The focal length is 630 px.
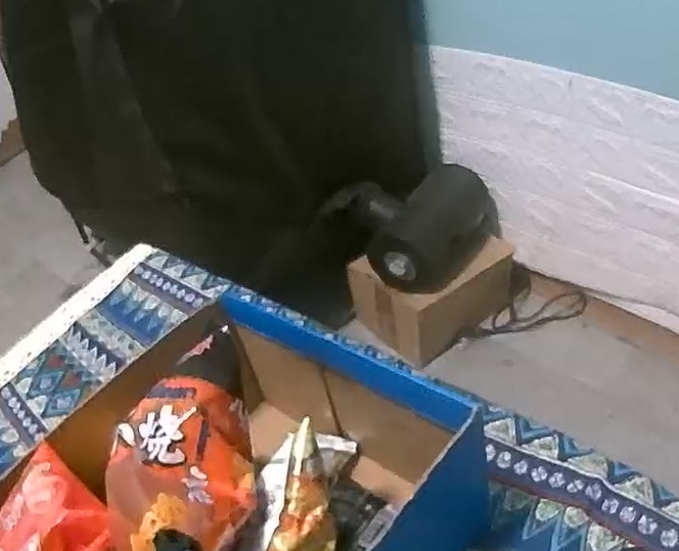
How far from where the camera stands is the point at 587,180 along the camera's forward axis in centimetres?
89.7

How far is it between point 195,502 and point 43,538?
10.9 cm

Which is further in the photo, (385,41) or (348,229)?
(348,229)

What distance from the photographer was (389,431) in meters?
0.39

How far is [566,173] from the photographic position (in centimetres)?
92.0

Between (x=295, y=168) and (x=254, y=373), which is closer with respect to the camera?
(x=254, y=373)

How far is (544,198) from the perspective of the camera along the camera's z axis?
982mm

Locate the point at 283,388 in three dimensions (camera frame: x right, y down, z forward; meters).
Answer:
(-0.042, 0.084, 0.467)

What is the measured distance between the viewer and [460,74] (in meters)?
0.97

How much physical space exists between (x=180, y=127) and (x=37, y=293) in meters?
0.94

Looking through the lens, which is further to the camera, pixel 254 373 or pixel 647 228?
pixel 647 228

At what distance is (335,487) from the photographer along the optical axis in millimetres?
380

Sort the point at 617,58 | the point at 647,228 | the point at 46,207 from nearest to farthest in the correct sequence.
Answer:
the point at 617,58 < the point at 647,228 < the point at 46,207

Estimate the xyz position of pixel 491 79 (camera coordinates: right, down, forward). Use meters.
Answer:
(0.226, -0.312, 0.933)

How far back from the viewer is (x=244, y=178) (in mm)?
855

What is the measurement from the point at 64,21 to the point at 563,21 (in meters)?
0.65

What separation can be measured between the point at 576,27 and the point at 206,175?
53.2 centimetres

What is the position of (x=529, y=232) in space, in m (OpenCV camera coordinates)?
(0.319, -0.079, 1.042)

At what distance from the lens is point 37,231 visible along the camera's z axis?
68.84 inches

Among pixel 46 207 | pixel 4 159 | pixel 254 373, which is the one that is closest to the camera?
pixel 254 373

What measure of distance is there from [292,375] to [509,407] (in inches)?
22.37

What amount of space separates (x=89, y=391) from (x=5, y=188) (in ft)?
6.23

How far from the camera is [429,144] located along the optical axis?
1084 millimetres
